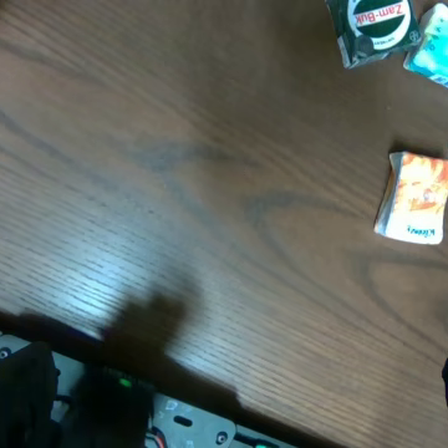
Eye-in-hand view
To bring the fingertips to the dark green Zam-Buk box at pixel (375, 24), the gripper must move 10.5 cm right, 7.5 cm up and 29.6 cm forward.
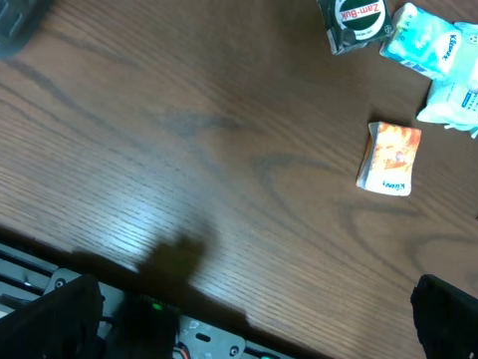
To bring the fingertips to the dark green Zam-Buk box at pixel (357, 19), the gripper must move 10.5 cm right, 7.5 cm up and 29.6 cm forward.
